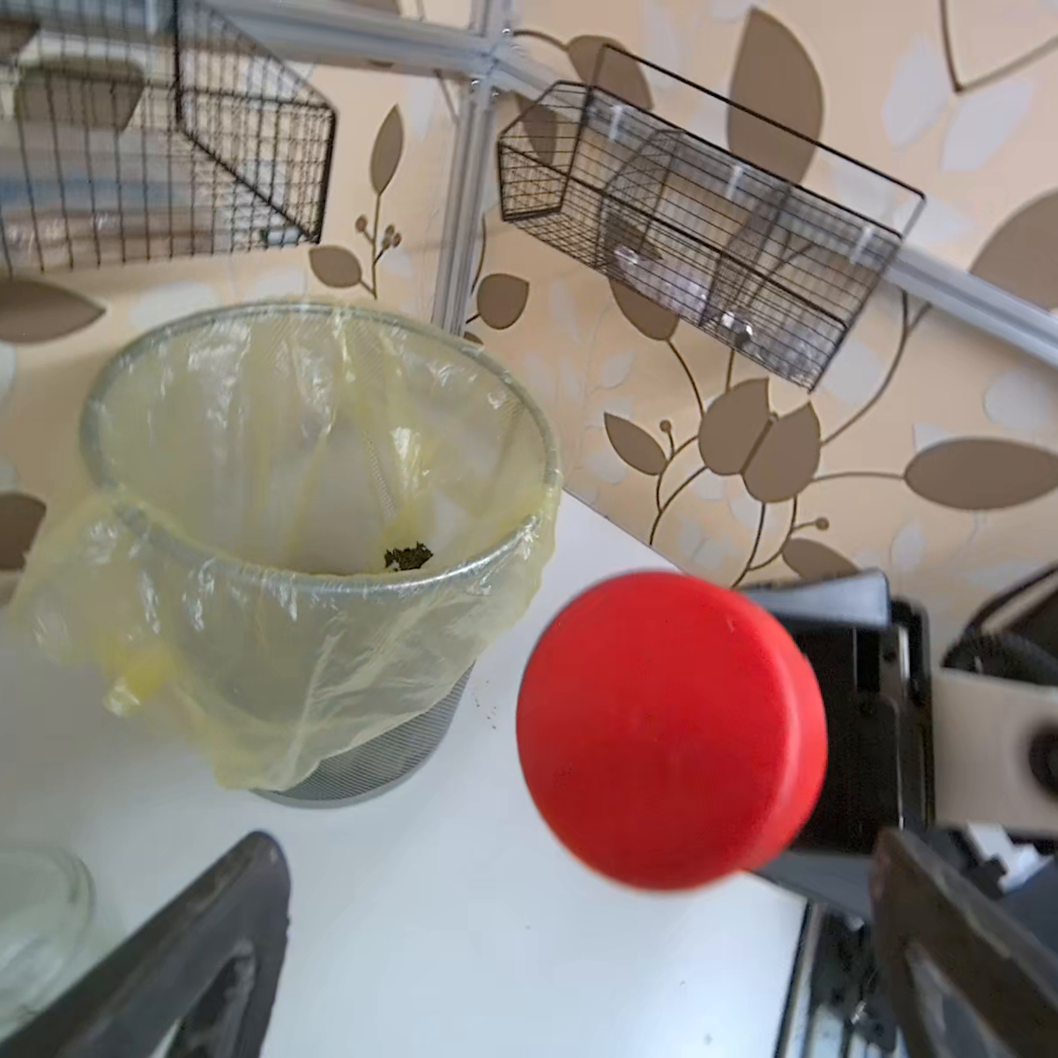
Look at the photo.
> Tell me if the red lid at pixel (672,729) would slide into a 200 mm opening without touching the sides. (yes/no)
Yes.
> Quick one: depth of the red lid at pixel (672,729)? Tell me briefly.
The estimated depth of the red lid at pixel (672,729) from the camera is 13 cm.
